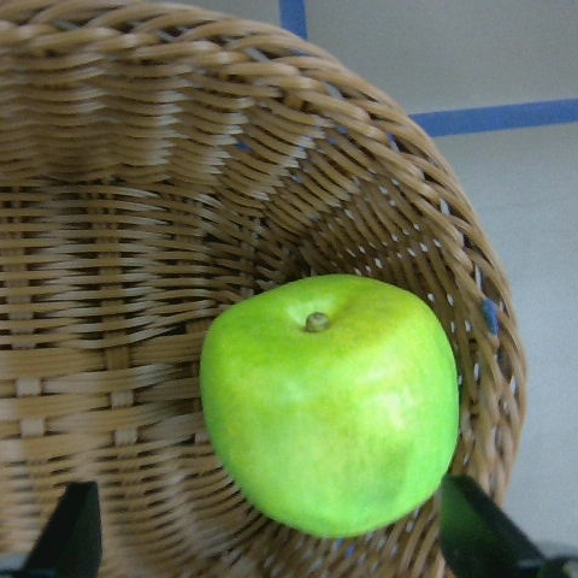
width check, the apple vs 20 centimetres: is it wider
True or false? Answer: False.
